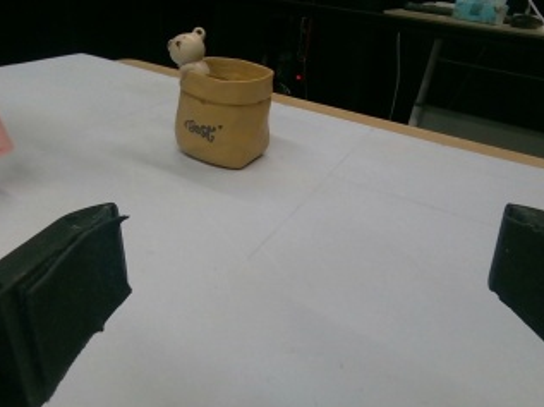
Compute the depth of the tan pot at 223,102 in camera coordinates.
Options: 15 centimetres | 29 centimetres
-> 29 centimetres
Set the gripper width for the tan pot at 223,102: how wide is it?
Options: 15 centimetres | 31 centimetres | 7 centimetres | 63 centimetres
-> 7 centimetres
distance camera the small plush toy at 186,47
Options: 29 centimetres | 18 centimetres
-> 29 centimetres
